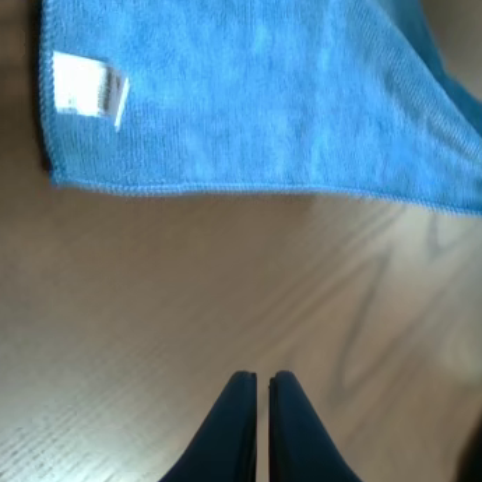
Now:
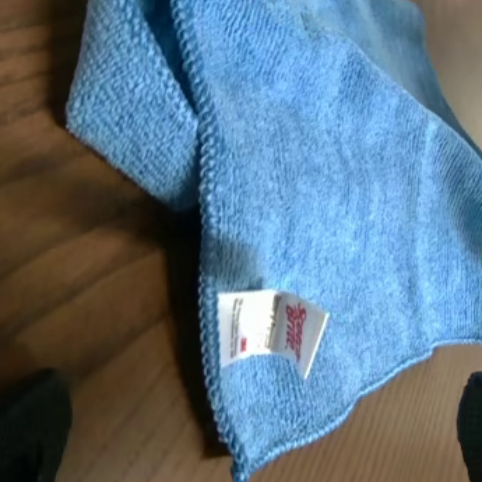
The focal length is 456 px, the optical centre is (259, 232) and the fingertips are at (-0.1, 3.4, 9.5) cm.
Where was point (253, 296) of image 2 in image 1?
[88, 63]
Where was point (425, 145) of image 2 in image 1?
out of view
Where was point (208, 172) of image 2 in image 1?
out of view
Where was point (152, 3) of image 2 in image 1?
out of view
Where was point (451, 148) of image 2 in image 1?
[365, 14]
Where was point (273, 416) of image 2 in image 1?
[109, 161]
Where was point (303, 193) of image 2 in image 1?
[164, 6]
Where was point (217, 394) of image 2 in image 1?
[49, 123]
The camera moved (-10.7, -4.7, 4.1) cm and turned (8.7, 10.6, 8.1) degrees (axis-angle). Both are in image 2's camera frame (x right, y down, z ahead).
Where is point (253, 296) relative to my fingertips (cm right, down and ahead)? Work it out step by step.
Match in image 1: (88, 63)
Lens distortion: small
Corrected for the turn = (88, 63) rotated by (-8.7, -10.6, -8.1) degrees = (-26, 159)
Shift in x = -26 - 253 = -279 px
Pixels from centre = -26 - 259 = -285 px
Depth = (focal length * move right - pixels from centre * move ahead) / shift = (456 * (-10.7) - (-285) * 4.1) / (-279) = (-4879.2 - (-1168.5)) / (-279) = -3710.7 / (-279) = 13.3 cm
Right of the camera = (x - centre x) * depth / focal length = (253 - 259) * 13.3 / 456 = -0.2 cm
Down from the camera = (y - centre y) * depth / focal length = (296 - 232) * 13.3 / 456 = 1.9 cm
Offset = (right, down, depth) - fingertips = (-0.2, 1.9, 13.3) - (-0.1, 3.4, 9.5) = (-0.1, -1.5, 3.8) cm
Between the fingers? no
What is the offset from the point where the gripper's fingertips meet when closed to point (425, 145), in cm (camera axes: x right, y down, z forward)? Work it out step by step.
Match in image 1: out of view, so can't triangulate
Depth by eye ≈ 22.2 cm
Right of the camera = (x - centre x) * depth / focal length = (425 - 259) * 22.2 / 456 = 8.1 cm
Down from the camera = (y - centre y) * depth / focal length = (145 - 232) * 22.2 / 456 = -4.2 cm
Offset = (right, down, depth) - fingertips = (8.1, -4.2, 22.2) - (-0.1, 3.4, 9.5) = (8.2, -7.6, 12.7) cm
Between the fingers? no
